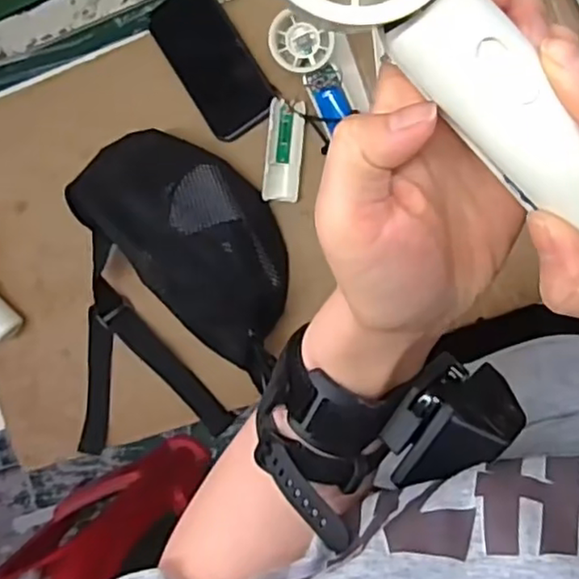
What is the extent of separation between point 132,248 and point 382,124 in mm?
414

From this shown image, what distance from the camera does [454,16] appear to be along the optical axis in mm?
161

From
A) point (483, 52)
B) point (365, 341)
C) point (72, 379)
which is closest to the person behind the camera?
point (483, 52)

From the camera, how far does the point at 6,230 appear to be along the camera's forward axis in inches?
28.10

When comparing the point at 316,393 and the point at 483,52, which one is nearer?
the point at 483,52

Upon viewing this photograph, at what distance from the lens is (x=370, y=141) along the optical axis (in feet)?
0.580

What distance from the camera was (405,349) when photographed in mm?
237

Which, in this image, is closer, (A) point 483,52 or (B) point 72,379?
(A) point 483,52

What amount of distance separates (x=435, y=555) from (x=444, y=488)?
24 millimetres

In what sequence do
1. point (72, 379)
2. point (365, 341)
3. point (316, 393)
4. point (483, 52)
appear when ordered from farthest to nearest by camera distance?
1. point (72, 379)
2. point (316, 393)
3. point (365, 341)
4. point (483, 52)

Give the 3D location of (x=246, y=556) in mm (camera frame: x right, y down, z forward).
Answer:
(-16, 113, 304)

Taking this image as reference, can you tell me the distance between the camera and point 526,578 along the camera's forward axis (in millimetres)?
206

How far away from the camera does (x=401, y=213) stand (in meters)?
0.191

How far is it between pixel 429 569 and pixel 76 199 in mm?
441

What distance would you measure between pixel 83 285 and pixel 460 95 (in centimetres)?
59.3

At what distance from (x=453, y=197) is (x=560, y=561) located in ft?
0.391

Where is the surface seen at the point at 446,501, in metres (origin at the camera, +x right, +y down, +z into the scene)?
(0.056, 0.072, 0.230)

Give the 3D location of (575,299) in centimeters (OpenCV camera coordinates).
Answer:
(8.3, 0.3, 17.7)

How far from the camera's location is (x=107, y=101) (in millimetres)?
656

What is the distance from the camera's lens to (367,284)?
0.651 feet

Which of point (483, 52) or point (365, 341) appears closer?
point (483, 52)

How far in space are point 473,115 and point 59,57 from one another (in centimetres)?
61.0

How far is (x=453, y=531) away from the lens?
22.3cm
